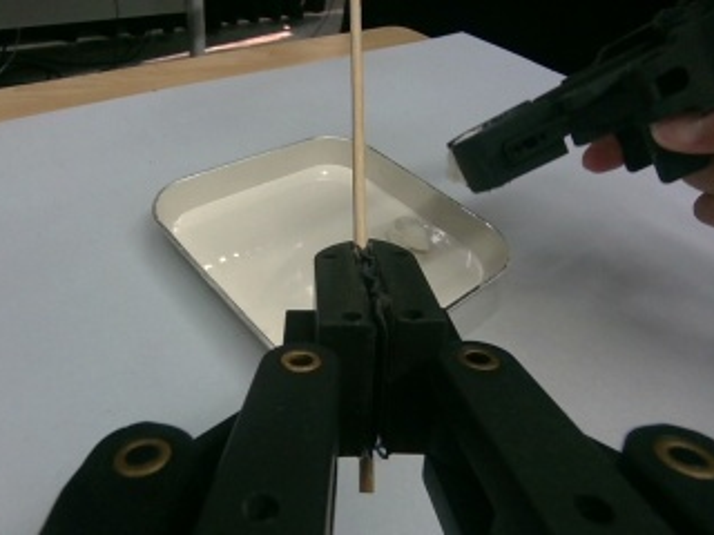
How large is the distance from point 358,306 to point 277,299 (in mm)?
150

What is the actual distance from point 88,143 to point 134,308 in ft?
0.49

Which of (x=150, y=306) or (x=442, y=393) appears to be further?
(x=150, y=306)

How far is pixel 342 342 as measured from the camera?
7.9 cm

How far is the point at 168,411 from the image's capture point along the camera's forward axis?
7.09 inches

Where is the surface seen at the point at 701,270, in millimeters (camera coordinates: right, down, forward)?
(210, 2, 314)

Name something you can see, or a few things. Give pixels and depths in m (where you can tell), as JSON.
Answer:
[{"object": "tray", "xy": [210, 192], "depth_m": 0.270}, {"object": "thin wooden skewer", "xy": [358, 110]}]

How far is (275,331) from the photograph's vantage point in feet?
0.70

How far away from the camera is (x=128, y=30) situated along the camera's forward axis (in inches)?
70.01

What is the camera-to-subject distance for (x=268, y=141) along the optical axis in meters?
0.34

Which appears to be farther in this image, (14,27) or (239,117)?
(14,27)

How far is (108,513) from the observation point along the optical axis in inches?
1.86

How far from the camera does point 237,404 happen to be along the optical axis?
0.19m

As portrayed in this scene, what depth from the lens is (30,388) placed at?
174mm

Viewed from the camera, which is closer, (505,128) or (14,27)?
(505,128)

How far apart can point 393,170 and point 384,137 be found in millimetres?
77

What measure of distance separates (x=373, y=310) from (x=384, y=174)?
0.767 ft

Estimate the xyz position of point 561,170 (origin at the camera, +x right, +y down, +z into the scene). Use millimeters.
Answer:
(153, -73, 379)
